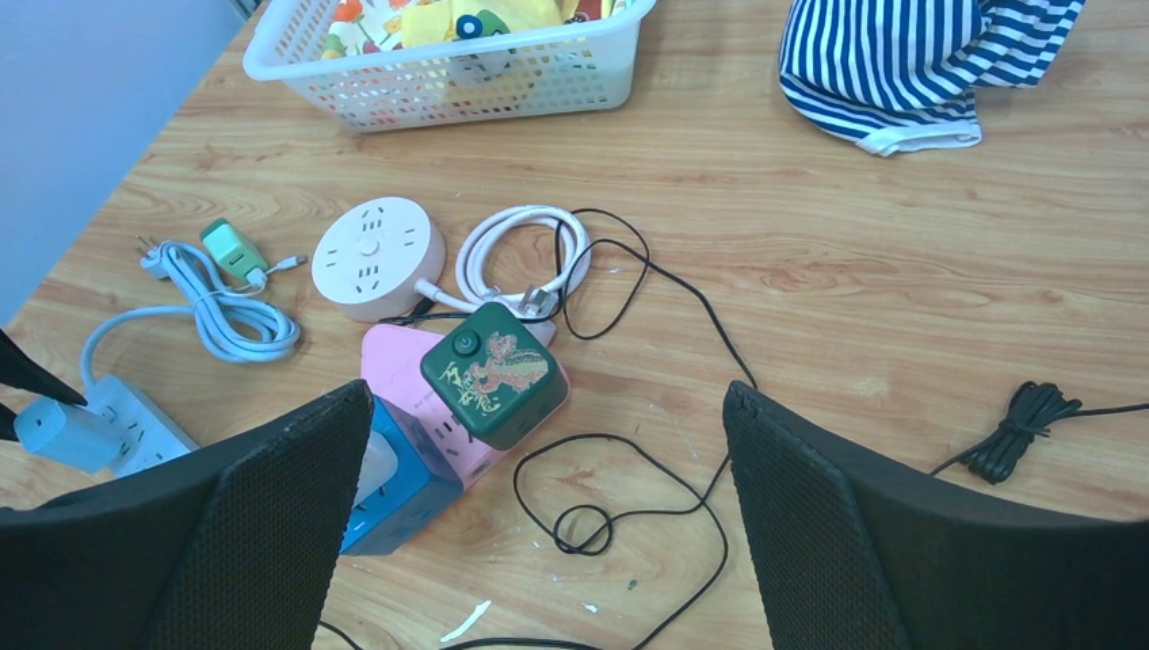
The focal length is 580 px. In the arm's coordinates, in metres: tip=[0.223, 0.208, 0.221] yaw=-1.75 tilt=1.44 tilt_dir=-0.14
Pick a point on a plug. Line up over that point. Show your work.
Plug: at (54, 434)
Where the gripper would land: (656, 554)
Error right in the picture ≈ -0.354 m
Error up in the picture ≈ 0.068 m
Picture right, in the arm's axes = (cos(yaw), sin(yaw)) = (cos(-1.75), sin(-1.75)) = (-0.178, -0.984)
Picture up, in the arm's axes = (-sin(yaw), cos(yaw)) = (0.984, -0.178)
Move = error right * picture right + error up * picture up = -0.354 * (-0.178, -0.984) + 0.068 * (0.984, -0.178) = (0.130, 0.336) m
Target = tip + move = (0.223, 0.208) + (0.130, 0.336) = (0.353, 0.544) m
Length of the move = sqrt(0.130^2 + 0.336^2) = 0.360 m
Already lined up (within 0.02 m)? 0.360 >= 0.02, so no
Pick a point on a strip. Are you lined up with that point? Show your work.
Strip: at (129, 413)
Where the gripper would land: (656, 554)
Error right in the picture ≈ -0.374 m
Error up in the picture ≈ 0.106 m
Picture right, in the arm's axes = (cos(yaw), sin(yaw)) = (cos(-1.75), sin(-1.75)) = (-0.178, -0.984)
Picture up, in the arm's axes = (-sin(yaw), cos(yaw)) = (0.984, -0.178)
Move = error right * picture right + error up * picture up = -0.374 * (-0.178, -0.984) + 0.106 * (0.984, -0.178) = (0.171, 0.349) m
Target = tip + move = (0.223, 0.208) + (0.171, 0.349) = (0.394, 0.557) m
Length of the move = sqrt(0.171^2 + 0.349^2) = 0.389 m
Lined up (within 0.02 m)? 0.389 >= 0.02, so no
